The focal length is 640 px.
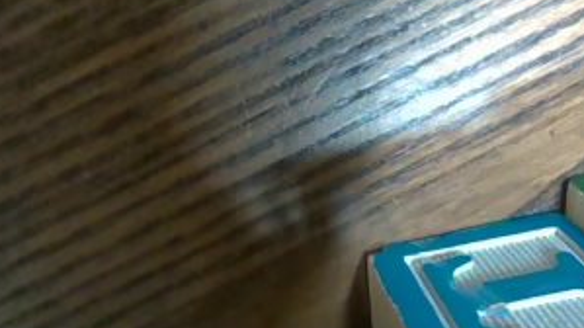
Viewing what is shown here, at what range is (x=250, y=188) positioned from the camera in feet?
0.271

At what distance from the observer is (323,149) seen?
0.270 feet

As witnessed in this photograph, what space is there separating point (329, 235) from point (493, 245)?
2.3 centimetres

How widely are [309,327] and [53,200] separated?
40 mm

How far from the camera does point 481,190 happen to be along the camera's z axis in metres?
0.089

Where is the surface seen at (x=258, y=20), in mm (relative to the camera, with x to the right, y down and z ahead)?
(-4, -17, 75)

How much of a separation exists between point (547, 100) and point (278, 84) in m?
0.037

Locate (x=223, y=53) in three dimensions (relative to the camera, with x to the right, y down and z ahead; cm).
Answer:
(-0.8, -1.3, 7.5)

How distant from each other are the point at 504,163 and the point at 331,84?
28mm

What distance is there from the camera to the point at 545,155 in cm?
8.9

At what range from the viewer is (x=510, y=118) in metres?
0.085

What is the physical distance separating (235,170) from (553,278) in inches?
1.65

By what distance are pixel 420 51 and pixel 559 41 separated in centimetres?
1.9

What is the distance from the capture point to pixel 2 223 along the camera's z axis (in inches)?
3.10

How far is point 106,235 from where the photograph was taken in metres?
0.082

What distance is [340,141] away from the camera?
0.270 ft

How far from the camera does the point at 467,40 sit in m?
0.080

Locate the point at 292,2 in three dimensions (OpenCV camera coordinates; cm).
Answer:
(0.0, -1.9, 7.4)
